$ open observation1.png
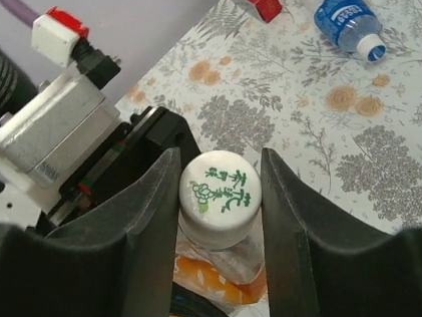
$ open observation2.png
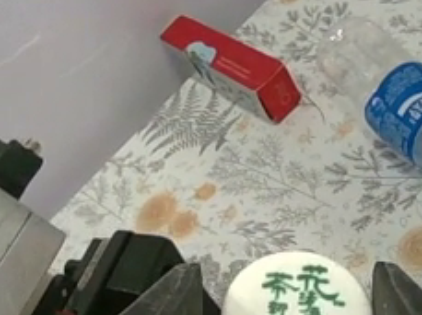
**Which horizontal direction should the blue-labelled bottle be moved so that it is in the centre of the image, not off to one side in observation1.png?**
left

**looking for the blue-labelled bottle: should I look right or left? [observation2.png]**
right

